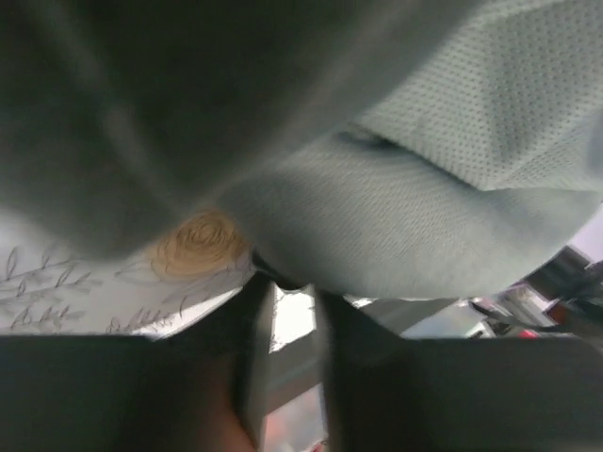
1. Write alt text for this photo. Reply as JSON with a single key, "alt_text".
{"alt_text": "Close-up from a gripper's camera of grey fabric hanging over a white surface with a floral print, with the dark gripper blurred along the bottom edge."}
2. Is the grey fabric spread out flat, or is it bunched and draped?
The grey fabric is bunched and draped in loose folds.
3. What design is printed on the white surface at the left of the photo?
It has thin, dark leafy sprigs and a tan, rose-like flower drawn with swirling lines.
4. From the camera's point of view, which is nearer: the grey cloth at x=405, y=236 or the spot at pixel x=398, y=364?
the spot at pixel x=398, y=364
